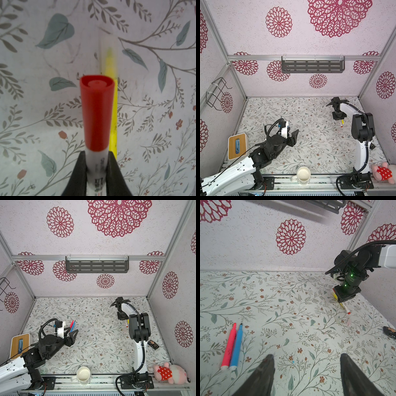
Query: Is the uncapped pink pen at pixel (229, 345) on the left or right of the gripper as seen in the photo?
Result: left
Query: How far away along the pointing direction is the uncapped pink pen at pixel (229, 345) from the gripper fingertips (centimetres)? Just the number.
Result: 14.7
